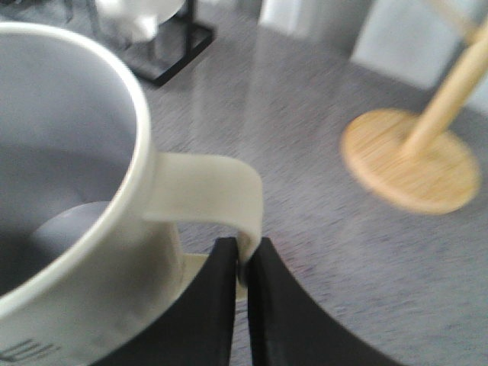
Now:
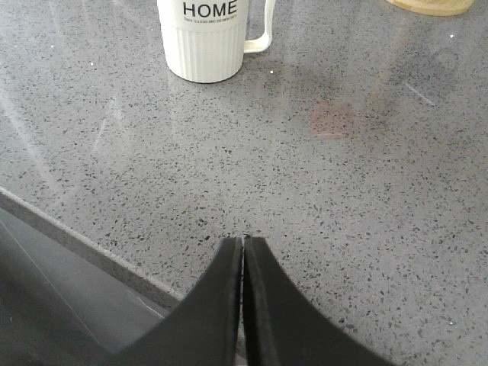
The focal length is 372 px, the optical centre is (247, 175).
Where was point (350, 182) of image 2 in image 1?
out of view
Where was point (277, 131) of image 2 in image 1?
out of view
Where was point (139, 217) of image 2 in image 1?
out of view
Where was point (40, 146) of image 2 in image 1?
out of view
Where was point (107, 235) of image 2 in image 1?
out of view
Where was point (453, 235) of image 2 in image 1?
out of view
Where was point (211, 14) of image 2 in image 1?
out of view
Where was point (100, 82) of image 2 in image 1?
out of view
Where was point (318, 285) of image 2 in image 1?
out of view
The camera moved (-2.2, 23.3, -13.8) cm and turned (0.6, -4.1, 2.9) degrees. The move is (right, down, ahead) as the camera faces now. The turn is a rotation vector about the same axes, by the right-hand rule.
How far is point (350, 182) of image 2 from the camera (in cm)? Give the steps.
In image 1: out of view, so can't triangulate
Depth ≈ 27.3 cm
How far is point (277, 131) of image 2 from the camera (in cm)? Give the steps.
In image 1: out of view, so can't triangulate
Depth ≈ 30.1 cm
